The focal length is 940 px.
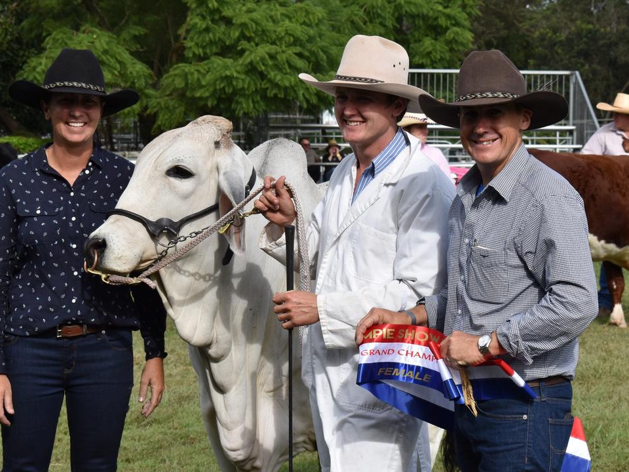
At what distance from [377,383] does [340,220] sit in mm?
645

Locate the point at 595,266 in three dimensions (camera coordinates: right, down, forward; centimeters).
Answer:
(435, 47, 1440)

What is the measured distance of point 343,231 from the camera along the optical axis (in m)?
3.41

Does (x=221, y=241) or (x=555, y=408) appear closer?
(x=555, y=408)

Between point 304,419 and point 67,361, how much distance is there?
4.16 feet

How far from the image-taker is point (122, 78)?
2286cm

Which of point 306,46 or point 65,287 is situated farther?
point 306,46

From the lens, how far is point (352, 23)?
30.0 metres

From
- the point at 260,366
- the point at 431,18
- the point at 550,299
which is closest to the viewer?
the point at 550,299

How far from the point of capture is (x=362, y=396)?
3.34 metres

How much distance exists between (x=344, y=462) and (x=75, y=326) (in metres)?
1.10

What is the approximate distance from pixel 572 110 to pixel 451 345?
58.1 ft

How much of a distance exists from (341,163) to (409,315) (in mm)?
824

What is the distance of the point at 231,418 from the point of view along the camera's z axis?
4.08m

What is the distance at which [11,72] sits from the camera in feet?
101

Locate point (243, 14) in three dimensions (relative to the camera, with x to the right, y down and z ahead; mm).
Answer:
(-1757, -5472, 23286)

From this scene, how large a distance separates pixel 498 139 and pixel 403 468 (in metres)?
1.23

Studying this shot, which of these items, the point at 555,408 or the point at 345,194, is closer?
the point at 555,408

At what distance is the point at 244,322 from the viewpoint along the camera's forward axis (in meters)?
4.15

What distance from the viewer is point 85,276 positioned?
3475mm

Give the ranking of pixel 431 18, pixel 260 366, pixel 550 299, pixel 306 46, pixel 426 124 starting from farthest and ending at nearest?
pixel 431 18 > pixel 306 46 > pixel 426 124 > pixel 260 366 > pixel 550 299

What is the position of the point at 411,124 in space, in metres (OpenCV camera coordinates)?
(0.90, -1.03, 8.68)

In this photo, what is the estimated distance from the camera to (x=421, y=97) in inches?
131
